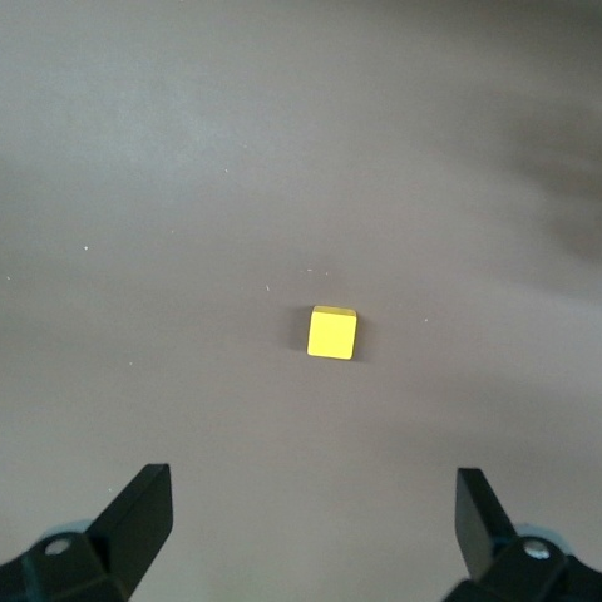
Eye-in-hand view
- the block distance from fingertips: 36.8 cm.
